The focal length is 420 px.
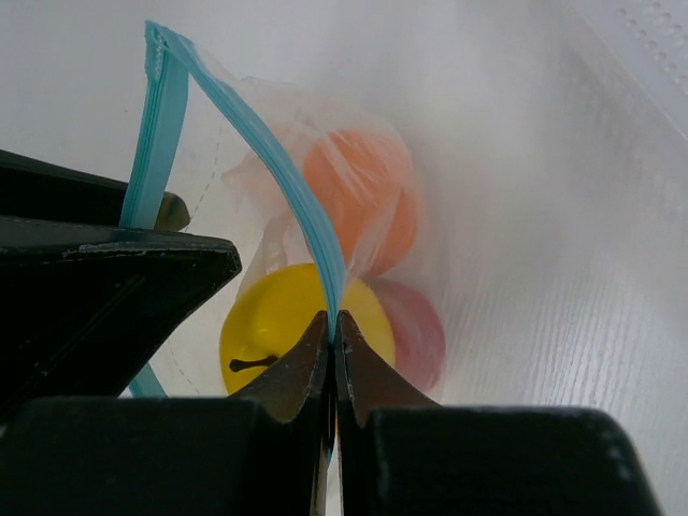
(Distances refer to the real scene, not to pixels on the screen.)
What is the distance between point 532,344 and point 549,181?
108 mm

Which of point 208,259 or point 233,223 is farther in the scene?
point 233,223

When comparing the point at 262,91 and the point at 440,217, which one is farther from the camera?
the point at 262,91

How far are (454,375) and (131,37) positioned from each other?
0.395 meters

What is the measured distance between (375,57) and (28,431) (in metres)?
0.328

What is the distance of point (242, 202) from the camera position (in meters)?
0.338

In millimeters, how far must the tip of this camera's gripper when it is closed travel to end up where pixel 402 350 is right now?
155

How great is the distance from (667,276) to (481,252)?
0.363ft

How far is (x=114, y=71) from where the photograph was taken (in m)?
0.376

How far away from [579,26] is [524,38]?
3.4cm

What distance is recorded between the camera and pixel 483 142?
288mm

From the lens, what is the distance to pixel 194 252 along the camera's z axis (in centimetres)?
12.3

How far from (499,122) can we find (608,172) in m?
0.077

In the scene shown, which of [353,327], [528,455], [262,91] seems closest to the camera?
[528,455]

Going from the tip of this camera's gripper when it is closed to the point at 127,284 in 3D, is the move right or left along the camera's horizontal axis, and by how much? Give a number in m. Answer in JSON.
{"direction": "left", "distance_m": 0.053}

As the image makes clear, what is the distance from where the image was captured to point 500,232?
28.3cm

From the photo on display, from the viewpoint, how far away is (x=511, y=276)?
27.9 centimetres

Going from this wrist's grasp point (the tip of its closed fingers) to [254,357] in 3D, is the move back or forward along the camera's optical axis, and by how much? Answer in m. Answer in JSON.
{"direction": "forward", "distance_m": 0.025}

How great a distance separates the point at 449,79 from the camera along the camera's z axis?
297 millimetres

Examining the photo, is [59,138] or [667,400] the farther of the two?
[59,138]

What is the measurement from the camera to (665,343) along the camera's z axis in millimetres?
254

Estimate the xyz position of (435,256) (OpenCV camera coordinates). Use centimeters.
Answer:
(6.4, -0.4, 29.3)

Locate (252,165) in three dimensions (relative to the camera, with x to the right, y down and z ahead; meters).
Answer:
(-0.073, -0.077, 0.335)

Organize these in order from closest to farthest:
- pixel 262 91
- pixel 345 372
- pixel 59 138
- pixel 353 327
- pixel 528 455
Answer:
pixel 528 455, pixel 345 372, pixel 353 327, pixel 262 91, pixel 59 138

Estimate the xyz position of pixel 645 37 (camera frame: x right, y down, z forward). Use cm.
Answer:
(19.0, -14.1, 26.2)

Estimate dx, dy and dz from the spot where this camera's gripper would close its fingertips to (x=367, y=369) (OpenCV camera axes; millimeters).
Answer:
(9, 4, -56)

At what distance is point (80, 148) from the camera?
0.382 m
